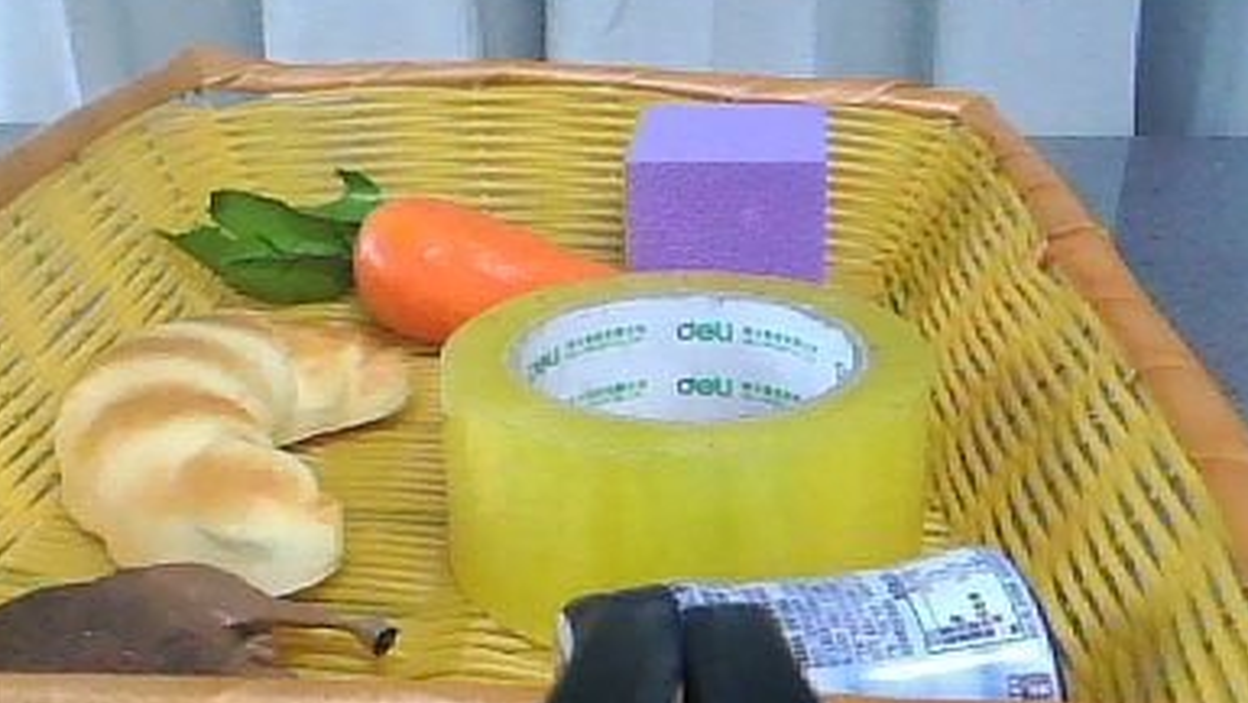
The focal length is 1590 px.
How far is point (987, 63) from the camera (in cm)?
73.3
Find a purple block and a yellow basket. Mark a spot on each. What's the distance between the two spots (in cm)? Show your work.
Purple block: at (730, 186), depth ≈ 46.6 cm
Yellow basket: at (1175, 468), depth ≈ 29.7 cm
Difference in the image plane ≈ 10.2 cm
Depth difference = 46.6 − 29.7 = 16.9 cm
Total distance = √(difference in the image plane² + depth difference²) = √(10.2² + 16.9²) = 19.7 cm
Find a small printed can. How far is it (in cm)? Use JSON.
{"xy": [899, 623], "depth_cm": 26.2}
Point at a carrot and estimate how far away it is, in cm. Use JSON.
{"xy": [461, 264], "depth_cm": 46.6}
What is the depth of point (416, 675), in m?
0.327
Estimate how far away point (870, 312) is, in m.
0.385
